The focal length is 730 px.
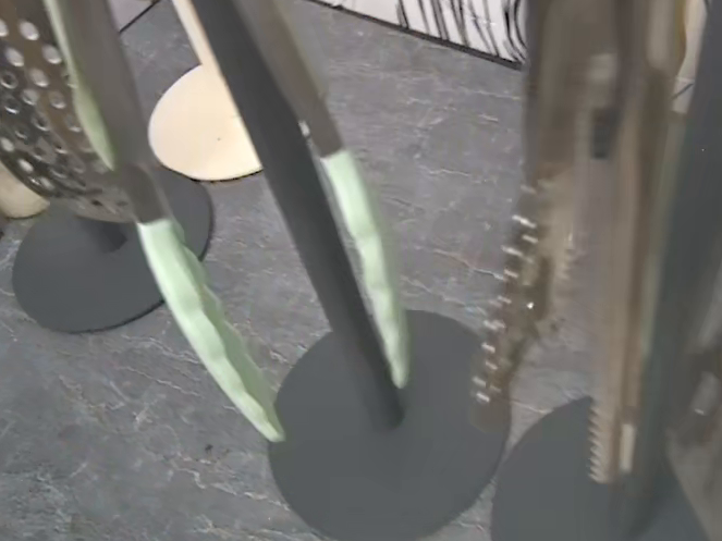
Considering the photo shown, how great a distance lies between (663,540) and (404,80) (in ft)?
1.281

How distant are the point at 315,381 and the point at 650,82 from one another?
0.362m

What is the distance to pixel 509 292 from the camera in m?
0.132

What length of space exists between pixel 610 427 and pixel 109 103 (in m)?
0.151

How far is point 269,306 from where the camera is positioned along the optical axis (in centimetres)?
49.5

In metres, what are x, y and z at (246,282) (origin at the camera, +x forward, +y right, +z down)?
(0.512, -0.072, 0.009)

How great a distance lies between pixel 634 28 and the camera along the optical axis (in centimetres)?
9.8

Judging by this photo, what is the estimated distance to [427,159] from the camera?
21.32 inches

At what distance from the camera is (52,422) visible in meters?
0.480

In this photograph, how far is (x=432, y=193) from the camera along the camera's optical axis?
521 millimetres

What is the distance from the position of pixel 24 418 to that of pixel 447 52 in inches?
15.52

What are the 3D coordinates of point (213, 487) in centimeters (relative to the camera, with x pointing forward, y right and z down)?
(42.7, -8.0, 11.6)

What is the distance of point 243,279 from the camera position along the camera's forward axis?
1.686ft

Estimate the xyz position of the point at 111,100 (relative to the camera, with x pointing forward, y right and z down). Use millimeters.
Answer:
(200, -60, -39)

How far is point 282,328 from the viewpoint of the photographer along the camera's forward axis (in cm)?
48.2

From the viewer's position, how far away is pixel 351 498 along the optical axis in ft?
1.308
